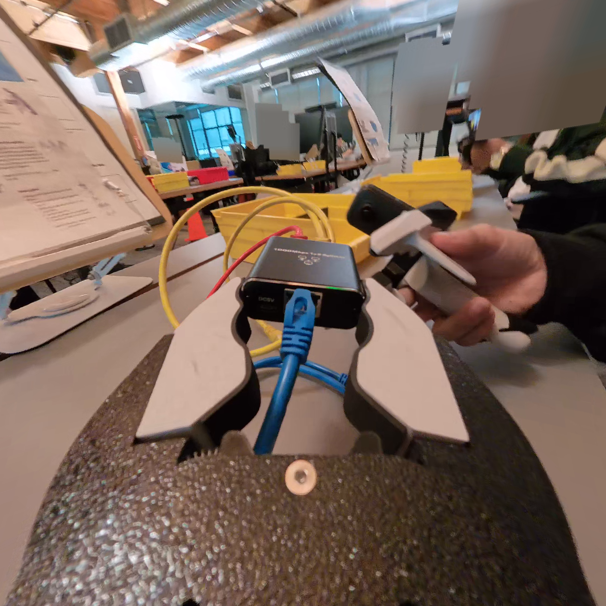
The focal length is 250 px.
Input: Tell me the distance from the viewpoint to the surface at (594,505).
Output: 14.1 cm
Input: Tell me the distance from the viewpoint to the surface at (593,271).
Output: 20.2 cm
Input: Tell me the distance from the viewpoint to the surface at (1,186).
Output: 30.0 cm
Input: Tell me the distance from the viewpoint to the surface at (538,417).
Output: 18.6 cm
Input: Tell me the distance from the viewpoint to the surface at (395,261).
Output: 23.2 cm
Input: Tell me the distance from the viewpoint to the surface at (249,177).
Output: 386.6 cm
